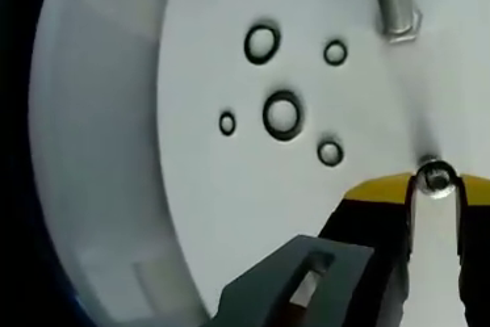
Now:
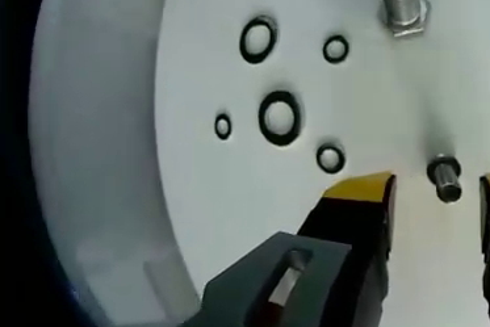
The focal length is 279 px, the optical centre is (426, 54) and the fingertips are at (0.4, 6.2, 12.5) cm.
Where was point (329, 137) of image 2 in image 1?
[328, 132]
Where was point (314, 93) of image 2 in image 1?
[315, 93]
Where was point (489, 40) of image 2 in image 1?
[475, 47]
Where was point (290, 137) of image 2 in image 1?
[293, 133]
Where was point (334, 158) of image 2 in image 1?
[334, 152]
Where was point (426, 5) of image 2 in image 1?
[417, 14]
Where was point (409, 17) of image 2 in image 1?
[403, 26]
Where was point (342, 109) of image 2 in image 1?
[340, 108]
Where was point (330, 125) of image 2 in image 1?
[329, 122]
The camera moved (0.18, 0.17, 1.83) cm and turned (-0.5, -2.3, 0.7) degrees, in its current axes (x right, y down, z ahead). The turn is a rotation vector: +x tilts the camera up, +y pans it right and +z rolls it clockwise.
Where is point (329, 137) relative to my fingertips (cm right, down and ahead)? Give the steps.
Same point in image 1: (328, 132)
Lens distortion: small
Without the rotation = (328, 132) rotated by (0.5, 2.3, -0.7) degrees = (342, 129)
Shift in x = 342 - 329 = 13 px
Pixels from centre = 342 - 426 = -84 px
Depth = (focal length * move right - pixels from centre * move ahead) / shift = (279 * 0.18 - (-84) * 1.83) / 13 = (50.22 - (-153.72)) / 13 = 203.94 / 13 = 15.7 cm
Right of the camera ~ -5.9 cm
Down from the camera ~ 5.0 cm
Offset = (right, down, depth) - fingertips = (-5.9, 5.0, 15.7) - (0.4, 6.2, 12.5) = (-6.3, -1.2, 3.2) cm
Between the fingers? no
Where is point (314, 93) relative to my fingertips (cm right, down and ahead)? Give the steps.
Same point in image 1: (315, 93)
Lens distortion: small
Without the rotation = (315, 93) rotated by (0.5, 2.3, -0.7) degrees = (328, 91)
Shift in x = 328 - 314 = 14 px
Pixels from centre = 328 - 426 = -98 px
Depth = (focal length * move right - pixels from centre * move ahead) / shift = (279 * 0.18 - (-98) * 1.83) / 14 = (50.22 - (-179.34)) / 14 = 229.56 / 14 = 16.4 cm
Right of the camera ~ -7.0 cm
Down from the camera ~ 2.5 cm
Offset = (right, down, depth) - fingertips = (-7.0, 2.5, 16.4) - (0.4, 6.2, 12.5) = (-7.4, -3.7, 3.9) cm
Between the fingers? no
